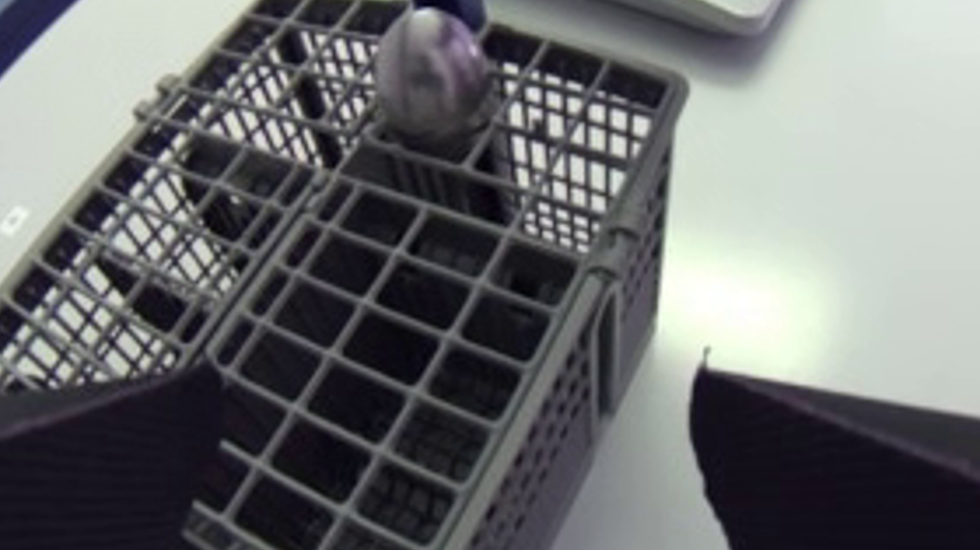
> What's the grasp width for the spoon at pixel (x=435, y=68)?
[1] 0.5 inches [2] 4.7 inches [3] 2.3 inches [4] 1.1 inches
4
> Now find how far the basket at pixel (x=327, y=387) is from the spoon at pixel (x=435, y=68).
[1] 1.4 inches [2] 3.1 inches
2
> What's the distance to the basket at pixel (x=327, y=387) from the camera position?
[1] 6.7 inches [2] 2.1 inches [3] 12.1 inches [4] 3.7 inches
1
